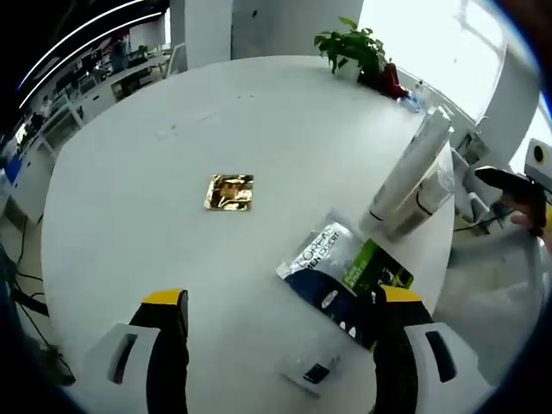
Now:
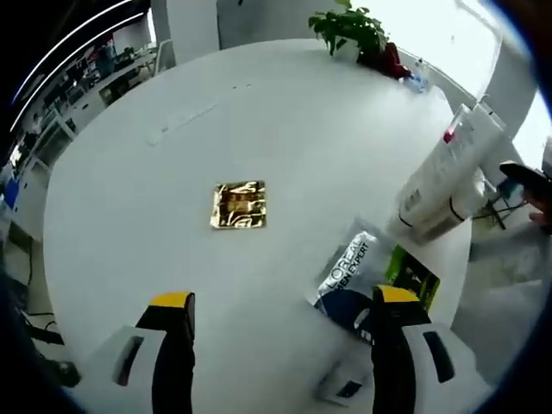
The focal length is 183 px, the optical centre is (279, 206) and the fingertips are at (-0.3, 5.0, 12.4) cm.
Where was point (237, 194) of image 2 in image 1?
[229, 183]
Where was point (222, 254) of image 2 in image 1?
[210, 233]
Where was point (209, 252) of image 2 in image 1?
[198, 232]
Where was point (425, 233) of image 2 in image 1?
[396, 227]
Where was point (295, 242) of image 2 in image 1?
[273, 226]
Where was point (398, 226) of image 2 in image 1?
[370, 221]
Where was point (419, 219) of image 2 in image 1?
[388, 213]
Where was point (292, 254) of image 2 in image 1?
[269, 235]
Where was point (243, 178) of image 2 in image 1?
[236, 172]
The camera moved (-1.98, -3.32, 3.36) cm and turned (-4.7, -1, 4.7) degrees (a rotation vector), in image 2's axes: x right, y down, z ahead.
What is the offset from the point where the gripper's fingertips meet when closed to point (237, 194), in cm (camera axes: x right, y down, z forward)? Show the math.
In image 1: (229, 183)
Lens distortion: small
Without the rotation = (229, 183) rotated by (4.7, 1, -4.7) degrees = (229, 172)
Disparity in y = 172 - 194 = -22 px
Pixels from centre = 172 - 206 = -34 px
Depth = (focal length · move down - pixels from centre · move ahead) / disparity = (183 · (-3.32) - (-34) · 3.36) / (-22) = (-607.56 - (-114.24)) / (-22) = -493.32 / (-22) = 22.4 cm
Right of the camera = (x - centre x) · depth / focal length = (237 - 279) · 22.4 / 183 = -5.1 cm
Down from the camera = (y - centre y) · depth / focal length = (194 - 206) · 22.4 / 183 = -1.5 cm
Offset = (right, down, depth) - fingertips = (-5.1, -1.5, 22.4) - (-0.3, 5.0, 12.4) = (-4.8, -6.5, 10.0) cm
Would closing now pinch that exact spot? no
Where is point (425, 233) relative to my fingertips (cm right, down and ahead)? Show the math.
In image 1: (396, 227)
Lens distortion: too large to triangulate
Depth by eye ≈ 16.9 cm
Right of the camera ≈ 17.9 cm
Down from the camera ≈ 3.3 cm
Offset = (right, down, depth) - fingertips = (17.9, 3.3, 16.9) - (-0.3, 5.0, 12.4) = (18.2, -1.7, 4.5) cm
Would closing now pinch that exact spot? no
